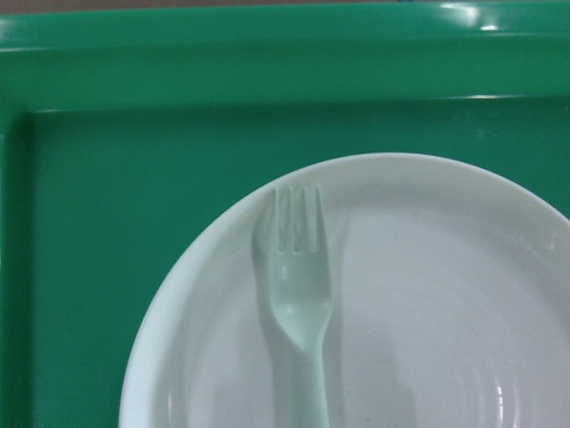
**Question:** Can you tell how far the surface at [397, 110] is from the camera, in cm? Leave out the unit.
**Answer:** 16.7

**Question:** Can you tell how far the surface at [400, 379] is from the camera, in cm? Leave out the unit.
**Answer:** 14.8

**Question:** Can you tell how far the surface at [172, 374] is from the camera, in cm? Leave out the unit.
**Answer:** 14.5

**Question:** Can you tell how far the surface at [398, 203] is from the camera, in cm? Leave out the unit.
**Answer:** 15.7

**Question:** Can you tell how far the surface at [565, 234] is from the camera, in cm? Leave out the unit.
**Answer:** 14.9

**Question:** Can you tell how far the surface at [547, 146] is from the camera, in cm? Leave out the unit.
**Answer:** 16.7

